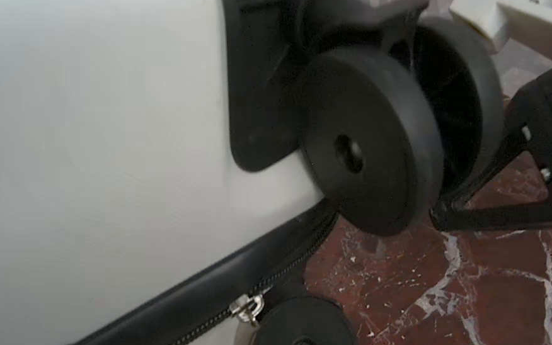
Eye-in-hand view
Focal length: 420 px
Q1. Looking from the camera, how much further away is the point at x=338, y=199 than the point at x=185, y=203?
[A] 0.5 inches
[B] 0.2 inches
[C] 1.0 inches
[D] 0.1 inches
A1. [C]

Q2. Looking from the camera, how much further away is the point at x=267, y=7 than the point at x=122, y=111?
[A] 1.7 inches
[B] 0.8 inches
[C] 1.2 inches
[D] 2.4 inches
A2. [B]

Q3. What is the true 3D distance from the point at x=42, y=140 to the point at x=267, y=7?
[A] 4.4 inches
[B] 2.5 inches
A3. [B]

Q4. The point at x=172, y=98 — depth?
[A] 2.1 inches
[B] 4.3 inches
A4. [B]

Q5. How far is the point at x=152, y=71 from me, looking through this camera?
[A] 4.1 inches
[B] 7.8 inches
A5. [A]

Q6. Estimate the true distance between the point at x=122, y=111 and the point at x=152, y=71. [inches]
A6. 0.4 inches

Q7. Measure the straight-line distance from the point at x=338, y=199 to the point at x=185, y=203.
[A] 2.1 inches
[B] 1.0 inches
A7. [A]

